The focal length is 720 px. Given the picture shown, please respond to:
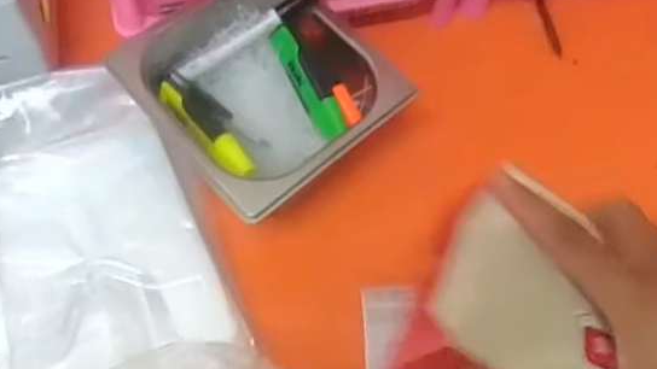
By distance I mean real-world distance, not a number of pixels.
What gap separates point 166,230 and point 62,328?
0.097 m

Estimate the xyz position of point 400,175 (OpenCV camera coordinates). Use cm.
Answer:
(6.3, -0.9, 63.9)

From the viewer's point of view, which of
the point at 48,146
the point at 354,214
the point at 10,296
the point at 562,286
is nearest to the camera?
the point at 562,286

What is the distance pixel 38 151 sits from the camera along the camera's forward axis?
551 mm

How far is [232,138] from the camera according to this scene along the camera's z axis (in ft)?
1.671

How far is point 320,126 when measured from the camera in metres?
0.541

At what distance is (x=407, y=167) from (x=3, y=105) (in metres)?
0.338

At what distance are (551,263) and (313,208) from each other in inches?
11.50

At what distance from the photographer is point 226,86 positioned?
21.95 inches

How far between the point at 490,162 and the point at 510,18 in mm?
134

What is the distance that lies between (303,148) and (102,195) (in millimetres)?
157

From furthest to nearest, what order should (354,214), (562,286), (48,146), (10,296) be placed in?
1. (354,214)
2. (48,146)
3. (10,296)
4. (562,286)

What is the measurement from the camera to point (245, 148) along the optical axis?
0.511 m

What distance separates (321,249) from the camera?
600mm

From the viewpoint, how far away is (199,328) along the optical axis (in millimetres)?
508

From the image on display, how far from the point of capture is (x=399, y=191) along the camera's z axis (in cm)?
63.7

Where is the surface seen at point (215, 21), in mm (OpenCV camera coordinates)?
(-90, -130, 561)

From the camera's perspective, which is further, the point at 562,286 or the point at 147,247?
the point at 147,247

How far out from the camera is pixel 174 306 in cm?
51.2

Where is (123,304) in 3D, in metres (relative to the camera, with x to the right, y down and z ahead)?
(-0.145, 0.084, 0.510)

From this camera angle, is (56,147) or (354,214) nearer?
(56,147)

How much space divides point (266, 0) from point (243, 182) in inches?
6.72

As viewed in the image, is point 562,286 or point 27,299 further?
point 27,299
